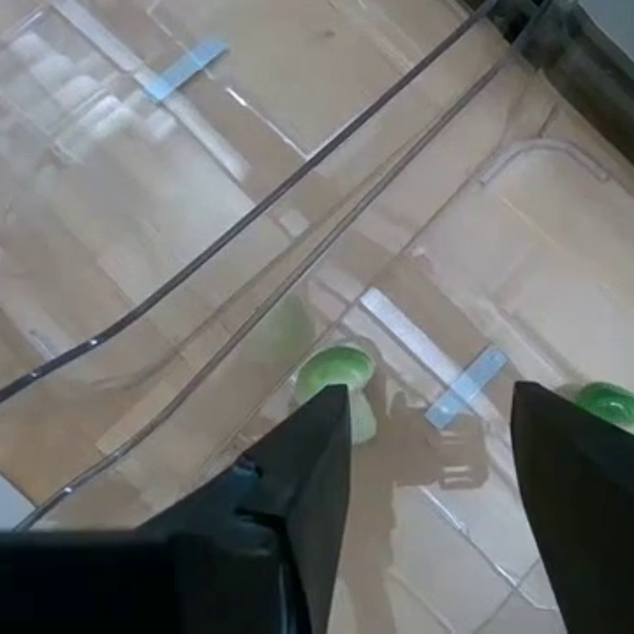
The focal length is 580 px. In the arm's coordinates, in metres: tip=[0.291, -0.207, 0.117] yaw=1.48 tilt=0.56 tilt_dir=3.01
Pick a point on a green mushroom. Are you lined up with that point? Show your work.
Green mushroom: pixel (342, 367)
Spot straight below the gripper: (389, 423)
Offset right in the image ≈ -0.019 m
Offset up in the image ≈ 0.019 m
Image right, in the arm's axes = (cos(yaw), sin(yaw)) = (cos(1.48), sin(1.48)) = (0.091, 0.996)
Image up, in the arm's axes = (-sin(yaw), cos(yaw)) = (-0.996, 0.091)
Move = offset right × image right + offset up × image up = -0.019 × (0.091, 0.996) + 0.019 × (-0.996, 0.091) = (-0.021, -0.017) m
Target = tip + move = (0.291, -0.207) + (-0.021, -0.017) = (0.270, -0.224) m
Length of the move = √((-0.021)² + (-0.017)²) = 0.027 m
Lined up (within 0.02 m)? 0.027 ≥ 0.02, so no
